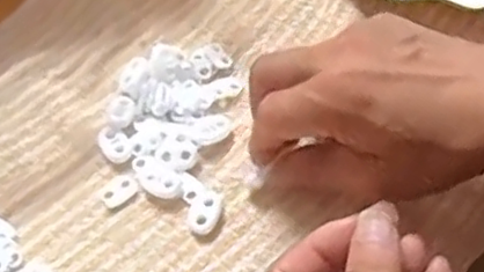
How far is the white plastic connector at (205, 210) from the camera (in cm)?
37.7
